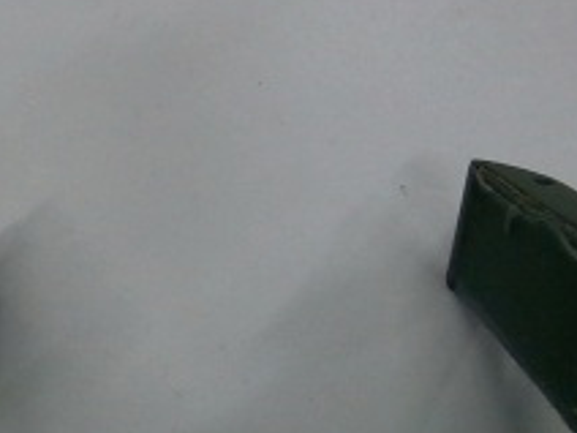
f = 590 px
distance camera to the spot at (180, 276) - 4.0 inches
closer one (the spot at (183, 44), the spot at (134, 360)) - the spot at (134, 360)
farther from camera (the spot at (121, 309) vs the spot at (355, 118)) - the spot at (355, 118)
the spot at (17, 175) depth - 4.1 inches
the spot at (140, 121) depth - 4.5 inches
